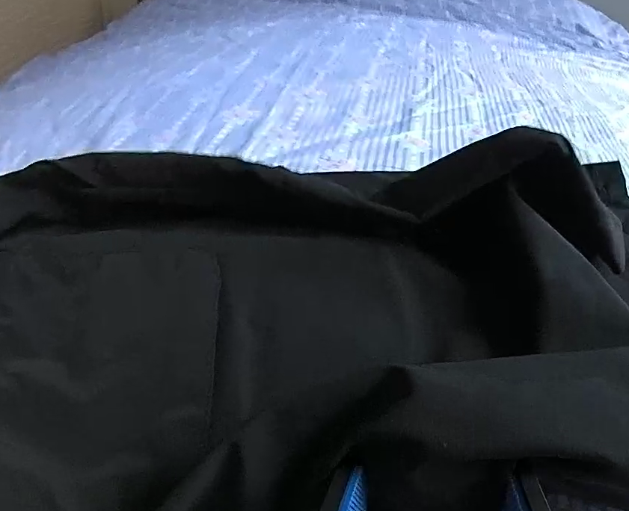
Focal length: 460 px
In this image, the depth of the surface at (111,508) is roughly 13cm.
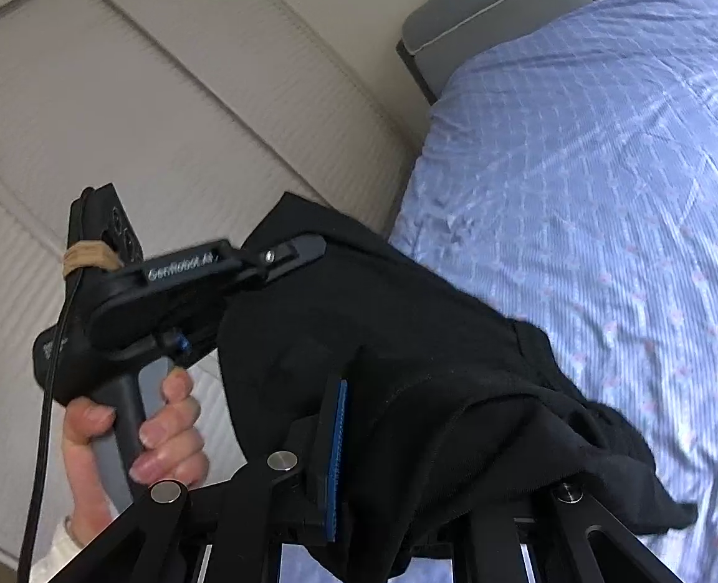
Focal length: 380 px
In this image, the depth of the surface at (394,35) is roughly 175cm.
